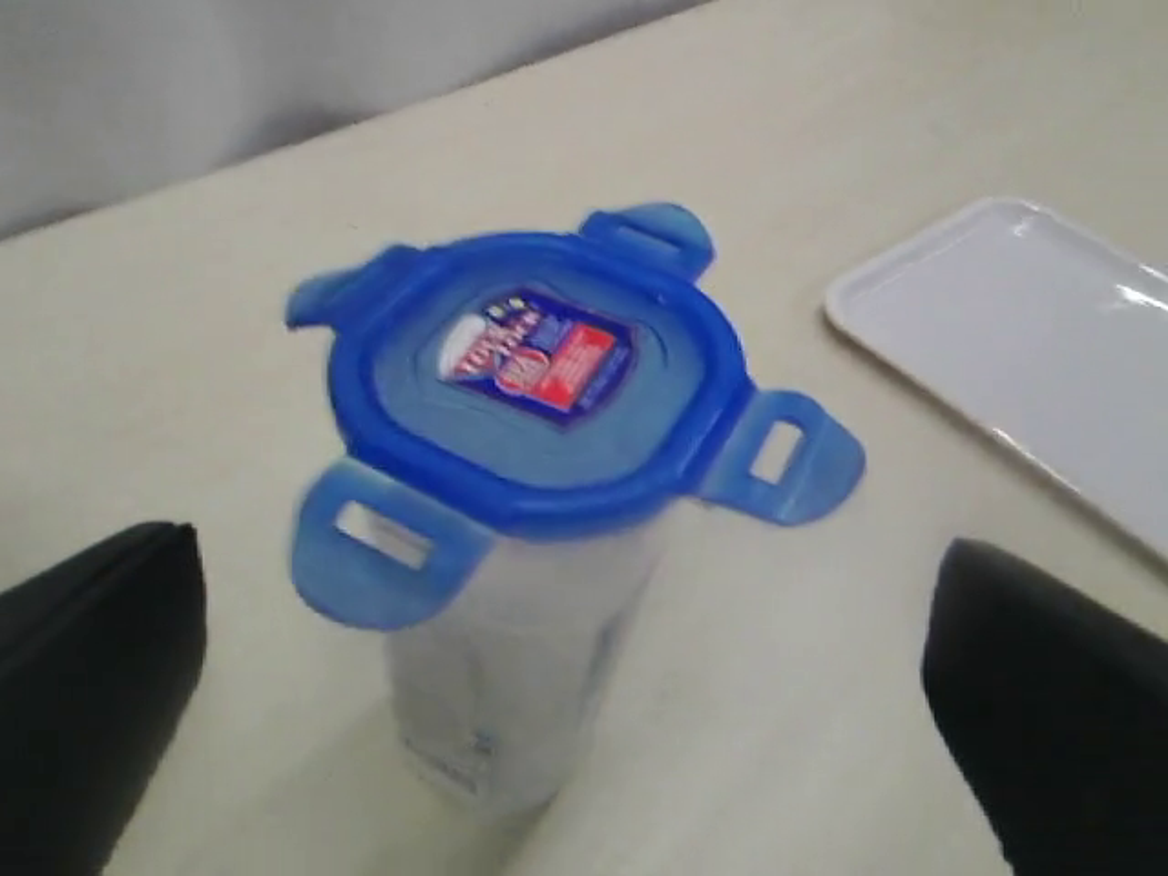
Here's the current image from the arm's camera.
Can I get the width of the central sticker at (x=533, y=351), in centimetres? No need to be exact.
4 cm
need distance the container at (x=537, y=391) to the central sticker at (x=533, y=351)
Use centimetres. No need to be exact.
1 cm
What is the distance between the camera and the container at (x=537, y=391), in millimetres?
173 mm
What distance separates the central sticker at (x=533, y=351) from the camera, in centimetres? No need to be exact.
18 cm
